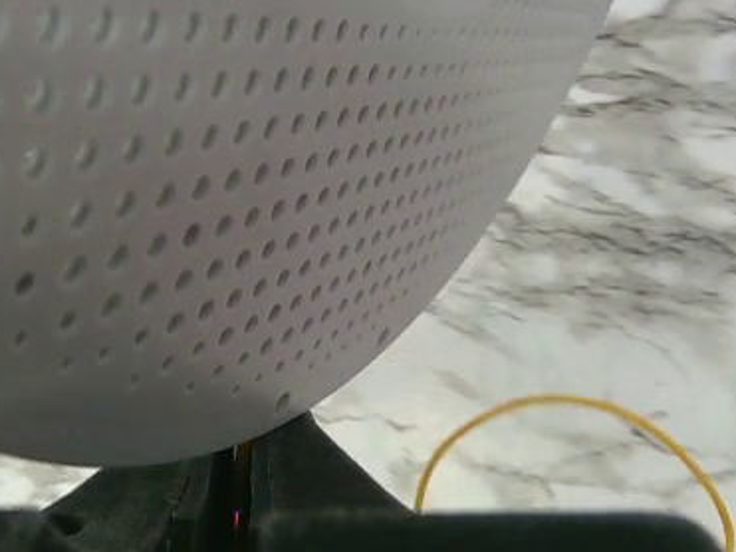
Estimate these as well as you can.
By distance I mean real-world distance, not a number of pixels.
Could you work out the distance between the point at (120,155) and the point at (721,441)? A rough figure will do. Spell it out.
Two hundred sixty-seven millimetres

From the camera, how far is the point at (623,346)? A rough figure will do. Spell it out.
Two hundred eighty-eight millimetres

What distance is the point at (151,531) from the camera at? A rough figure will do. Spell it out.
Sixty-eight millimetres

How far is the point at (546,374) from where the picture was taken? A rough figure will do. Spell it out.
Two hundred ninety-seven millimetres

Is the point at (120,155) or the point at (530,382) the nearer one?
The point at (120,155)

What's the camera's distance to the point at (274,253)? A rough figure will do. Spell it out.
Eighty-three millimetres

